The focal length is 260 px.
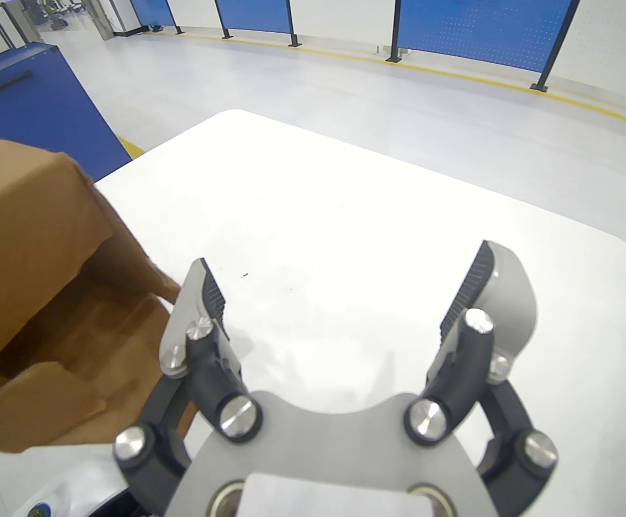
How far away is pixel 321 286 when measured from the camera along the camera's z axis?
1.220 feet

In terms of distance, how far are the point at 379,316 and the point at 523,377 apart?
174mm

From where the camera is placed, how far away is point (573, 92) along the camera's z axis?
187.7 cm

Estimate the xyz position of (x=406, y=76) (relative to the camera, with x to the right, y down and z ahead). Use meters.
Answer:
(0.954, -1.834, 2.383)

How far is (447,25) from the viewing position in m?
2.063

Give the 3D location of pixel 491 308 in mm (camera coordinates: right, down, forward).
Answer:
(54, 15, 74)

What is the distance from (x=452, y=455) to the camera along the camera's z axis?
5.2cm

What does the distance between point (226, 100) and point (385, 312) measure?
2.706 meters

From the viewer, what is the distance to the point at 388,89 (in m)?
2.244

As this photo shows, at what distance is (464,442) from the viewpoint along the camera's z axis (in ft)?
0.830

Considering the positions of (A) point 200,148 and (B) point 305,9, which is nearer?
(A) point 200,148

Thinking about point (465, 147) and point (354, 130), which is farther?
point (354, 130)

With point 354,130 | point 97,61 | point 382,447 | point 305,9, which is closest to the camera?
point 382,447

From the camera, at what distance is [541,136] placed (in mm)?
1637

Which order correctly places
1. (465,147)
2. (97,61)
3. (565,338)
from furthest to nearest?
(97,61) > (465,147) > (565,338)

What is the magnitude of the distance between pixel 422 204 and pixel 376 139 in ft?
5.097

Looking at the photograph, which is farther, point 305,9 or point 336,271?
point 305,9

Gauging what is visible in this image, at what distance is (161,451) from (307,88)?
9.457ft

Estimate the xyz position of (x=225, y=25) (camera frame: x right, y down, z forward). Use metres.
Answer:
(-1.277, -3.386, 3.448)

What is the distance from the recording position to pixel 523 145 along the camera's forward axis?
5.234 ft

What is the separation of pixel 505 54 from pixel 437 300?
2886mm

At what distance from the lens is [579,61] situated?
5.442ft

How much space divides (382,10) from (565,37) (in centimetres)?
164.4
